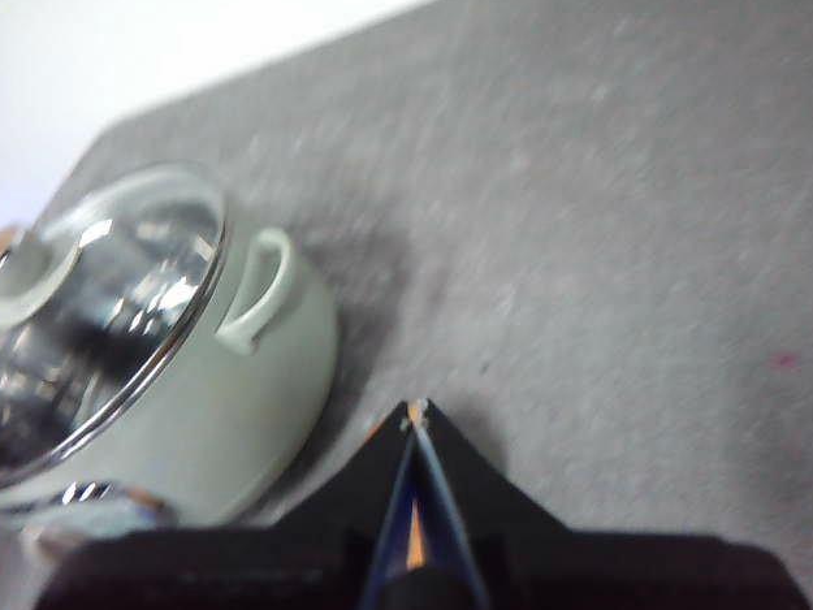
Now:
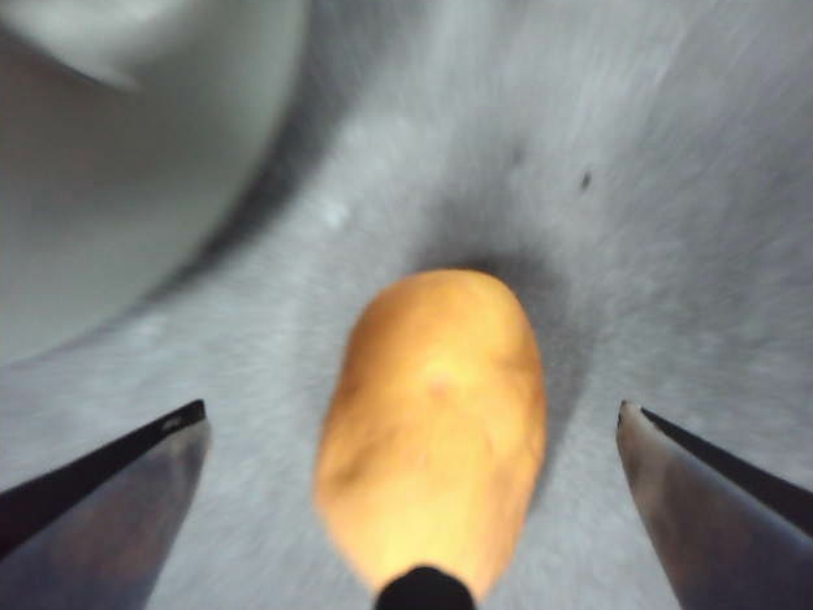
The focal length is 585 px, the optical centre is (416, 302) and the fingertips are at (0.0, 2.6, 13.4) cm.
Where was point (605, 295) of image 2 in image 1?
[507, 417]
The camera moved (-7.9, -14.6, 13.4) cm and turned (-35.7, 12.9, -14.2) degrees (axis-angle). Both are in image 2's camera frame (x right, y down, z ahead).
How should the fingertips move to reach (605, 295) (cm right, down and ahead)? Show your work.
Match in image 1: (507, 417)
Lens distortion: small
Corrected for the turn = (507, 417) rotated by (35.7, -12.9, 14.2) degrees = (389, 41)
Disparity in y = 41 − 295 = -254 px
Pixels from centre = 41 − 302 = -261 px
Depth = (focal length × move down − pixels from centre × move ahead) / disparity = (585 × (-14.6) − (-261) × 13.4) / (-254) = (-8541 − (-3497.4)) / (-254) = -5043.6 / (-254) = 19.9 cm
Right of the camera = (x − centre x) × depth / focal length = (605 − 416) × 19.9 / 585 = 6.4 cm
Down from the camera = (y − centre y) × depth / focal length = (295 − 302) × 19.9 / 585 = -0.2 cm
Offset = (right, down, depth) − fingertips = (6.4, -0.2, 19.9) − (0.0, 2.6, 13.4) = (6.4, -2.8, 6.5) cm
If I closed now, would that point be between the fingertips? no
